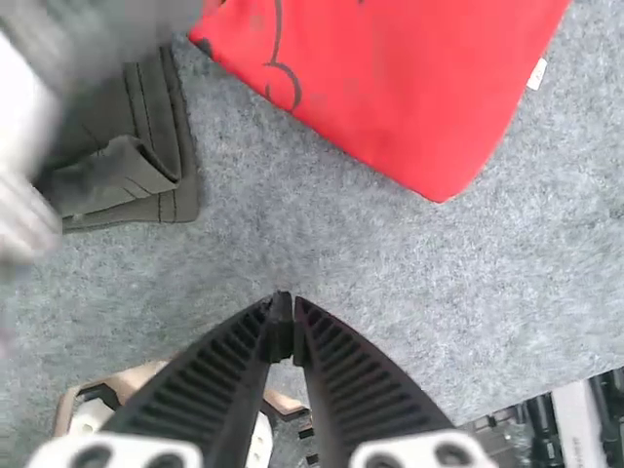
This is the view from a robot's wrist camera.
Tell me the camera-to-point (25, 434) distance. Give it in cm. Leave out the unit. 22.8
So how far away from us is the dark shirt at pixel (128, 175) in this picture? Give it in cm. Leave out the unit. 21.4
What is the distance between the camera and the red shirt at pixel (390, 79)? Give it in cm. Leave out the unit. 20.1
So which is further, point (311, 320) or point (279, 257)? point (279, 257)
